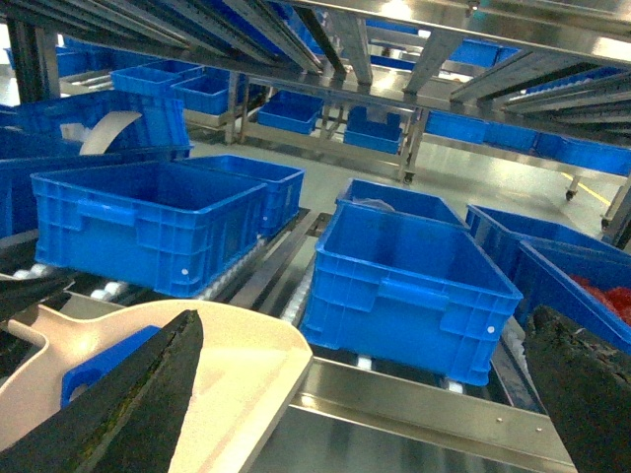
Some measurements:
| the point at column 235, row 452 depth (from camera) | 11.0 inches |
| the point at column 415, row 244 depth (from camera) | 40.6 inches |
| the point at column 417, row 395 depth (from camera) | 23.1 inches |
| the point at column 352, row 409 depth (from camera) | 23.9 inches |
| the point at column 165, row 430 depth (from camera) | 3.3 inches |
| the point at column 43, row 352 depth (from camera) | 12.2 inches |
